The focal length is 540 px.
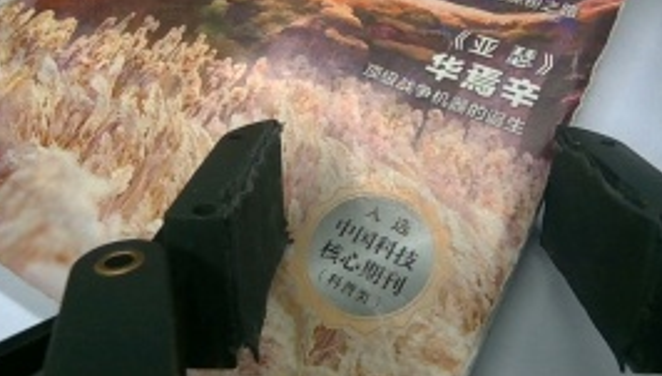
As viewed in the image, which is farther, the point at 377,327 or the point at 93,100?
the point at 93,100

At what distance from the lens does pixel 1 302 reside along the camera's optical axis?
0.120 meters

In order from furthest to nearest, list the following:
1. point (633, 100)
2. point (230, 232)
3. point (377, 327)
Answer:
point (633, 100), point (377, 327), point (230, 232)

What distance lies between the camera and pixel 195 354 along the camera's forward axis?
7.4 centimetres

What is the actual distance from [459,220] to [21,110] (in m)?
0.105

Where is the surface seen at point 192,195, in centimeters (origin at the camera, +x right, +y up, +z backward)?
(-1.8, -0.1, -7.4)

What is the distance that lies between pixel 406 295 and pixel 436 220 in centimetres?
1.6

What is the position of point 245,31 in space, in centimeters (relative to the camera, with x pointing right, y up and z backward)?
(-2.1, 3.9, -13.2)

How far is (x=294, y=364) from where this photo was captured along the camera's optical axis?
9.7 centimetres

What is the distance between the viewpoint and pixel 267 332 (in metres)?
0.101

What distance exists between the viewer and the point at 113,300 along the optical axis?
0.061 m

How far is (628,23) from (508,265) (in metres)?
0.077

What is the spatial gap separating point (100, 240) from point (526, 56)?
94 mm

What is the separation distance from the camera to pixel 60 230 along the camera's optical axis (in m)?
0.116

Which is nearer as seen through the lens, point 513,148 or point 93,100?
point 513,148

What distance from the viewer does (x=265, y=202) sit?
0.082m

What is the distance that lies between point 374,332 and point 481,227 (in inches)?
1.09

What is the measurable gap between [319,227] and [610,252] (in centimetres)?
5.4

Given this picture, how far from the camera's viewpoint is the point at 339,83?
4.79 inches

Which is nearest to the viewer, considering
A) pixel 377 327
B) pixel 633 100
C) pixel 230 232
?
pixel 230 232

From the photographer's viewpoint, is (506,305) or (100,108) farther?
(100,108)

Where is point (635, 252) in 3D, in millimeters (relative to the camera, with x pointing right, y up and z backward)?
(40, -8, -68)

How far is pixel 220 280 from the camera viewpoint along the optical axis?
7.0 cm
